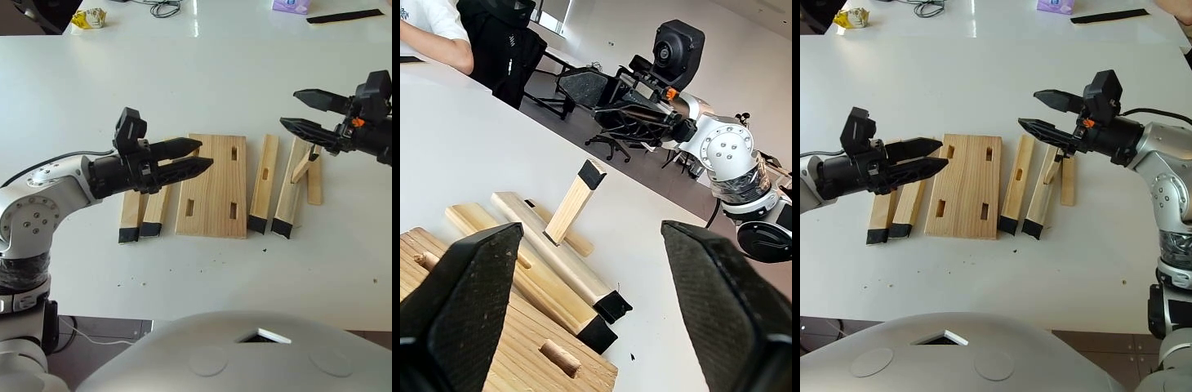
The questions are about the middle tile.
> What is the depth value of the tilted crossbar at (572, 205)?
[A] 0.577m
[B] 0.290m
B
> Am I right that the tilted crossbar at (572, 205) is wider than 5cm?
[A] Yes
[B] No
B
